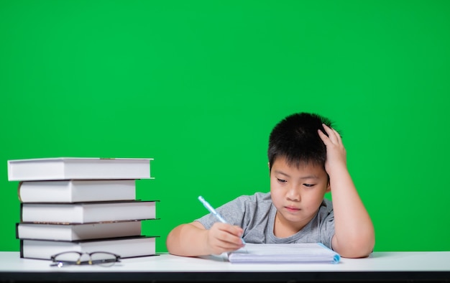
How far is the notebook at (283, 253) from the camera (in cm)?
143.6
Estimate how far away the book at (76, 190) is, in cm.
152.2
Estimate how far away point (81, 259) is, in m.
1.431
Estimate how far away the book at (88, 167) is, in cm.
152.4
